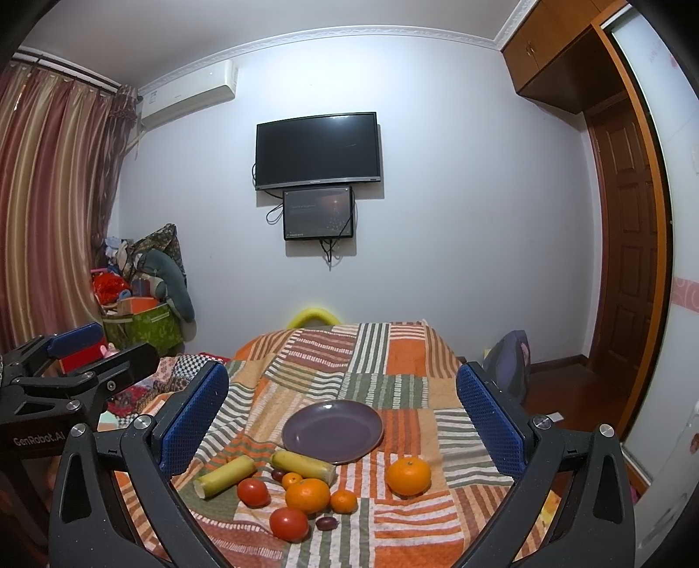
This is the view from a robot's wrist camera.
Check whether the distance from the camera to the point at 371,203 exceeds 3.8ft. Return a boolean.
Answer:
true
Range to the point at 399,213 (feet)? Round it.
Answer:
5
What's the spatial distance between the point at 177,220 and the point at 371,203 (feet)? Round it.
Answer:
4
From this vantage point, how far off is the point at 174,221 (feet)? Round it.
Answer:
5
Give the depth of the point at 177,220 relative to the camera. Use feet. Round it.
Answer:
5
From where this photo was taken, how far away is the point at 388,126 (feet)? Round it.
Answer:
5
